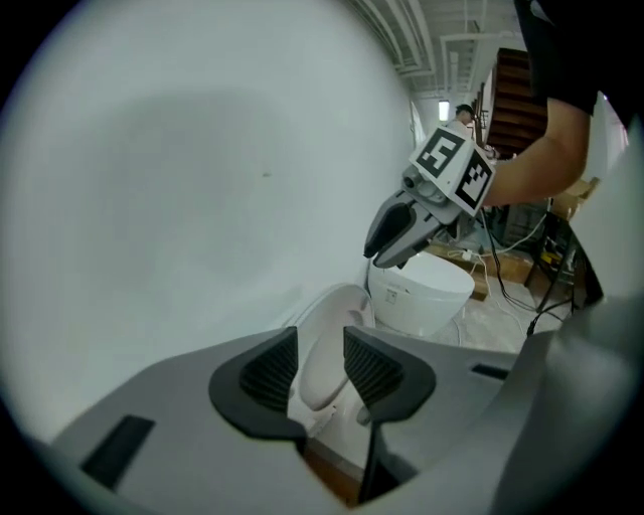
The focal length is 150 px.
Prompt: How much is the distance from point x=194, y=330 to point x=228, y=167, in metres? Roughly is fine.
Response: 0.39 m

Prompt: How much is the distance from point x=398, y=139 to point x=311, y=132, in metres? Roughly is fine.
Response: 1.30 m

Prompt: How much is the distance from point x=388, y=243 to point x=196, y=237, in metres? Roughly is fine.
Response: 0.36 m

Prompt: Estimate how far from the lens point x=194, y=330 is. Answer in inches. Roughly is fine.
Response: 11 in

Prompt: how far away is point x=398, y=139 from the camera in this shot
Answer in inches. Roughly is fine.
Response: 46 in

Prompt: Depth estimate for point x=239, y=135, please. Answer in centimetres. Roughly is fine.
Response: 28 cm

